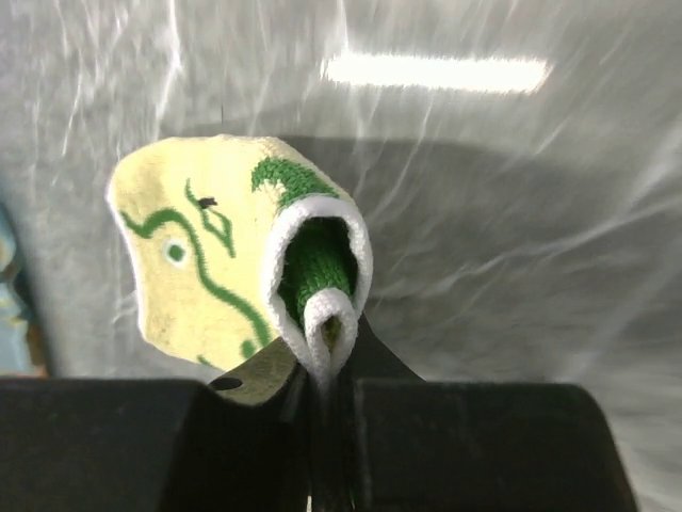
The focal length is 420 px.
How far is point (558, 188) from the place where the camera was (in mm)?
147

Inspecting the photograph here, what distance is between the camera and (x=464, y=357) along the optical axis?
189 mm

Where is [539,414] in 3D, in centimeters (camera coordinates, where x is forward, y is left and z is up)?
(3.2, -1.5, -1.2)

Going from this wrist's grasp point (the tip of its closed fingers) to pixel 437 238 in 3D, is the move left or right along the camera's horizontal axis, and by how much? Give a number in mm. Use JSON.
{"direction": "right", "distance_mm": 43}

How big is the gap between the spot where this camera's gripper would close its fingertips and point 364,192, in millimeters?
64

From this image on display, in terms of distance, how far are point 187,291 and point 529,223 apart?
6.41 inches

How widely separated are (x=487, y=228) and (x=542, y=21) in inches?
2.87

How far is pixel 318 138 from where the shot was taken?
197 millimetres

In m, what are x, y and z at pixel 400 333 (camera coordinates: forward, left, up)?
(0.204, -0.025, -0.039)

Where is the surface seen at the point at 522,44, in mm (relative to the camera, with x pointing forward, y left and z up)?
(140, -58, 71)

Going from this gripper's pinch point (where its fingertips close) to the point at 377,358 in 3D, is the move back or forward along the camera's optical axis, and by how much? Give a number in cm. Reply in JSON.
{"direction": "back", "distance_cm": 6.1}

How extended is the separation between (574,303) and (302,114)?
14.2 centimetres

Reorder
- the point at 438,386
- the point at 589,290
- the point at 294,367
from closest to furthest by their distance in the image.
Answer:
the point at 438,386
the point at 294,367
the point at 589,290

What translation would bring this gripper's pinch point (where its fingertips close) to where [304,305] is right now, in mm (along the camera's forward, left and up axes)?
(-62, 4, 8)

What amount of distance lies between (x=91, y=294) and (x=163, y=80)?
24.3 cm

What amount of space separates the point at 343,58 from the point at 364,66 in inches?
0.44

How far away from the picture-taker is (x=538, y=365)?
0.559 ft

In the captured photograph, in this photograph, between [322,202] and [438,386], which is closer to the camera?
[438,386]

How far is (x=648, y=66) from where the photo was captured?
0.12 meters

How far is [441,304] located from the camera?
187 millimetres

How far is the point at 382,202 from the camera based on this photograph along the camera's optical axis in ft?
0.62

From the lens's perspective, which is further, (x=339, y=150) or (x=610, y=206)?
(x=339, y=150)

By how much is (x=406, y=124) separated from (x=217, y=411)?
0.15 meters

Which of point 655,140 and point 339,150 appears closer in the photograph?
point 655,140

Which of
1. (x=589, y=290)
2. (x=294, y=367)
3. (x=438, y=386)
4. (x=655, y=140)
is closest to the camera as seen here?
(x=438, y=386)

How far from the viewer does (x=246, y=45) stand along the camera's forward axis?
0.667 ft

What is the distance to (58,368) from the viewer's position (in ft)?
1.68
